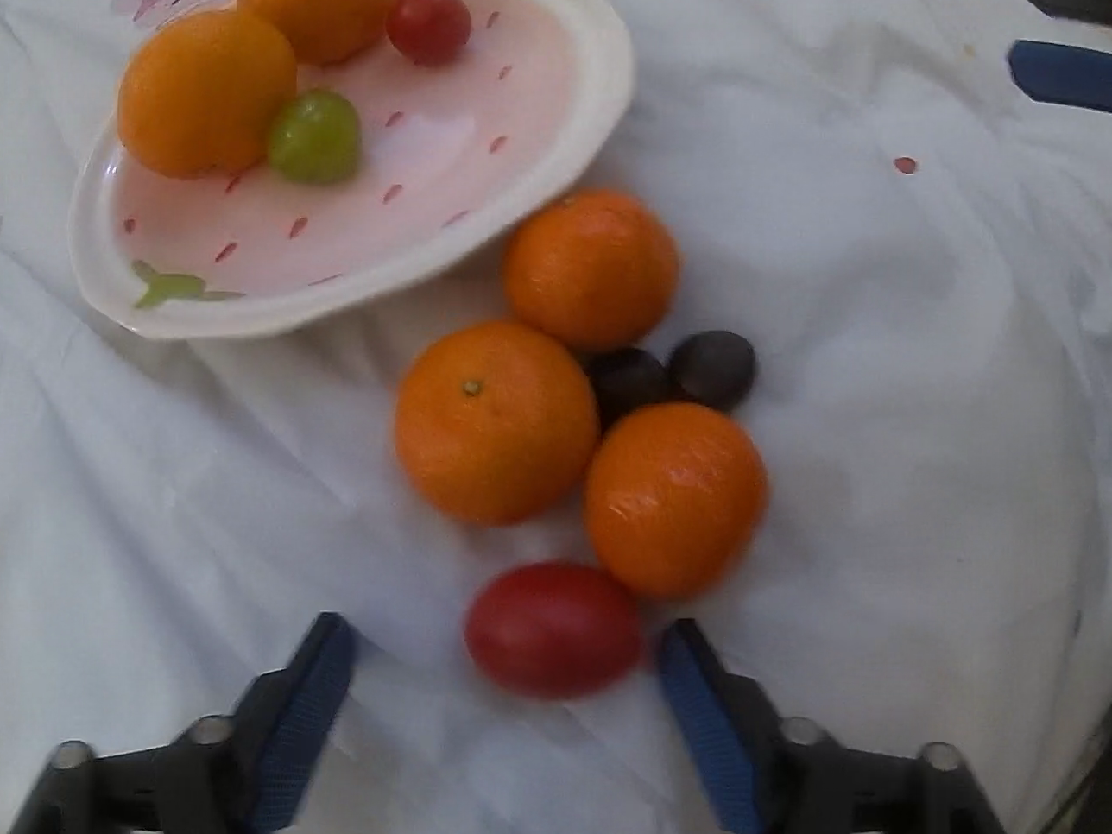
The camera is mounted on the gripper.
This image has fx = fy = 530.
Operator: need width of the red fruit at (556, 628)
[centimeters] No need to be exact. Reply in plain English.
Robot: Width-wise, the red fruit at (556, 628) comes in at 4cm.
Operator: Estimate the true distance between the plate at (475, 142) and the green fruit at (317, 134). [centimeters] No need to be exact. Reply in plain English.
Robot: The distance from the plate at (475, 142) to the green fruit at (317, 134) is 5cm.
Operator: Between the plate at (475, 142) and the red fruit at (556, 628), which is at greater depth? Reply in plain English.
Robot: Of the pair the plate at (475, 142) and the red fruit at (556, 628), the one farther out is the plate.
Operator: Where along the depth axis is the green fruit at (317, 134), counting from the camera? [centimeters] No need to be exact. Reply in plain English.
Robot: The green fruit at (317, 134) has a depth from the camera of 12cm.
